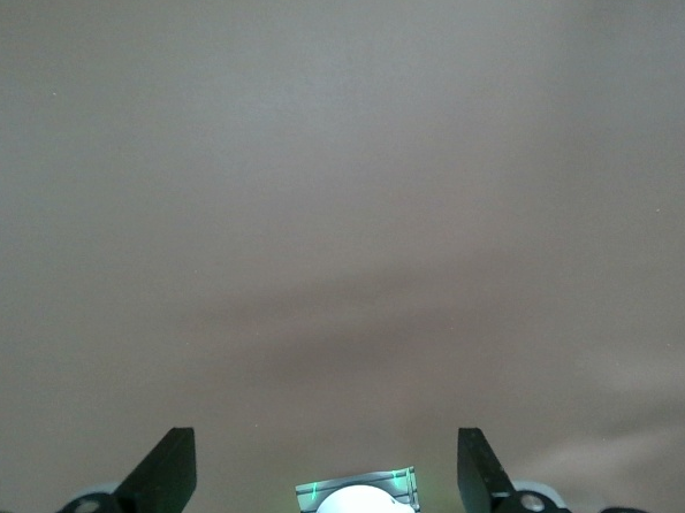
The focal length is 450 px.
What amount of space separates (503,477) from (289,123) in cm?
55.2

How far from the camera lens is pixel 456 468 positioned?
0.72m

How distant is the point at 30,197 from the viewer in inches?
23.93

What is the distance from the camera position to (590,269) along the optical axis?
65.5 centimetres

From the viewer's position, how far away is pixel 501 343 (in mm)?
675

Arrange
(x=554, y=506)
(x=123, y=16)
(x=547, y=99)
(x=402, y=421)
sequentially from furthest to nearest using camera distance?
(x=402, y=421) > (x=547, y=99) > (x=123, y=16) > (x=554, y=506)

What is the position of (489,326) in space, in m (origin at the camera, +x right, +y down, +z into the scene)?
(0.224, 0.106, 0.668)

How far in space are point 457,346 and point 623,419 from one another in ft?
1.04

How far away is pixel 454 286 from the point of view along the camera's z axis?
2.146 feet

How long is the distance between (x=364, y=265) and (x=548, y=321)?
29.8 centimetres

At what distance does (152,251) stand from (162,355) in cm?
15.7

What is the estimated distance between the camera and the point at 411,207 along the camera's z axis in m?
0.63

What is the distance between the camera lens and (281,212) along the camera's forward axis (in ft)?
2.05

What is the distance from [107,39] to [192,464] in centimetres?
59.6

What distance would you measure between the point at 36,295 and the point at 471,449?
68.8 cm

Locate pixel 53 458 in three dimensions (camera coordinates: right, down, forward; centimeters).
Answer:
(-44.4, 31.1, 68.7)

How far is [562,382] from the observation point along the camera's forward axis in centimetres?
69.2

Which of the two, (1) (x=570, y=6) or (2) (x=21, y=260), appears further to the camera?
(2) (x=21, y=260)

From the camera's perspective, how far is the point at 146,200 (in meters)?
0.61

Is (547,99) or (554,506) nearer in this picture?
(554,506)

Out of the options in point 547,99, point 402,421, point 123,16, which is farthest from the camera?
point 402,421

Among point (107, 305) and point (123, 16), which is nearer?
point (123, 16)

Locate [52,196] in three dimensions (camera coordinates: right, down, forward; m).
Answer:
(-0.390, -0.081, 0.609)
